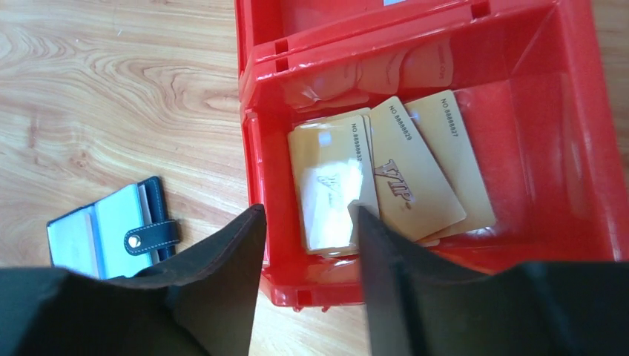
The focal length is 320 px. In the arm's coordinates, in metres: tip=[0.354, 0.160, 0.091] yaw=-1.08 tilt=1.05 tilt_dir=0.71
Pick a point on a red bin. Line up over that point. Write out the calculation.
Red bin: pixel (578, 111)
Going straight down, the gripper lands at: (337, 215)
Error right in the picture ≈ 0.111 m
Error up in the picture ≈ 0.035 m
Picture right, in the arm's axes = (cos(yaw), sin(yaw)) = (cos(-1.08), sin(-1.08)) = (0.471, -0.882)
Picture up, in the arm's axes = (-sin(yaw), cos(yaw)) = (0.882, 0.471)
Move = error right × picture right + error up × picture up = 0.111 × (0.471, -0.882) + 0.035 × (0.882, 0.471) = (0.083, -0.081) m
New position = tip + move = (0.354, 0.160) + (0.083, -0.081) = (0.437, 0.079) m
Length of the move = √(0.083² + (-0.081)²) = 0.116 m
Lined up to begin with (within 0.02 m)? 0.116 ≥ 0.02, so no
